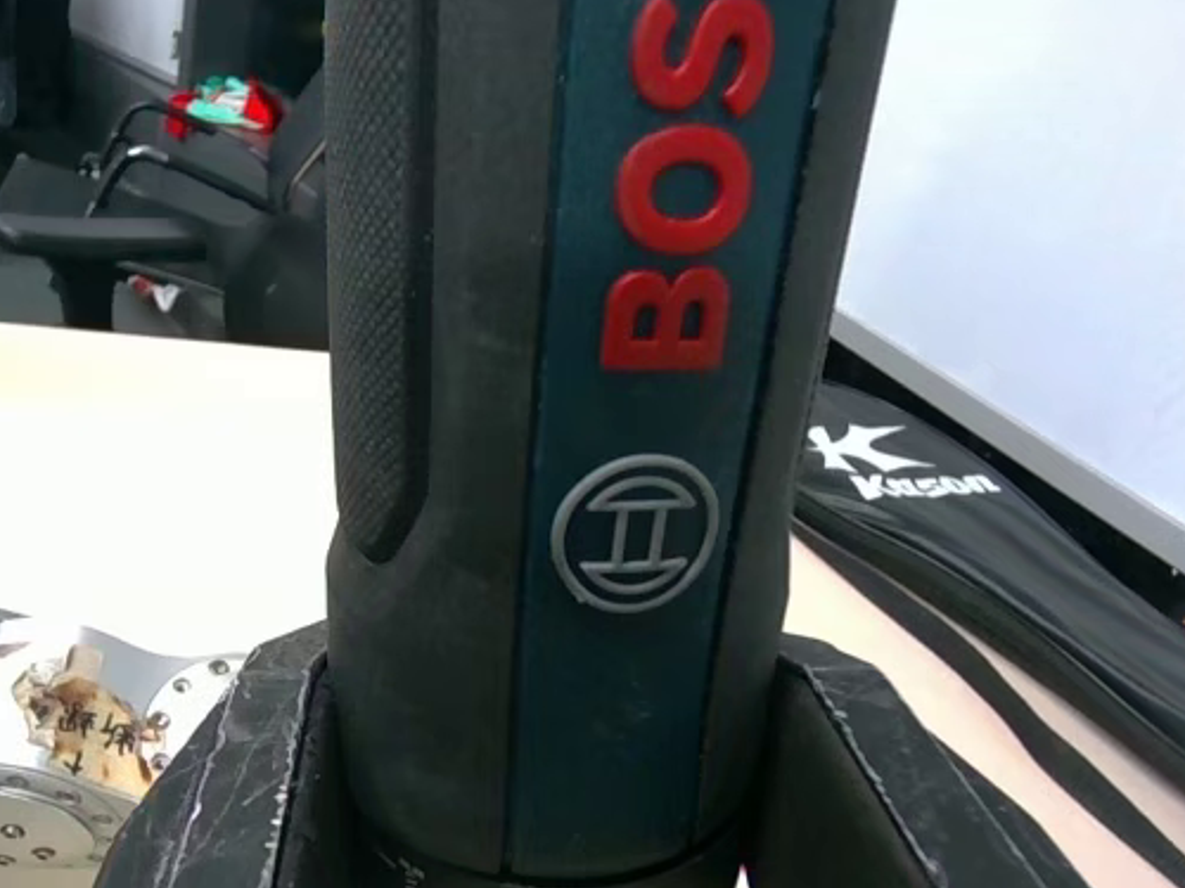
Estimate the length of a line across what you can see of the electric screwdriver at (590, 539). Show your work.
Physical size: about 3.3 cm
Edges: (335, 539), (788, 539)
Size in pixels = 788 - 335 = 453 px
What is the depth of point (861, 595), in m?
0.549
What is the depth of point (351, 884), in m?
0.079
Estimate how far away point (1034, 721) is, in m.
0.459
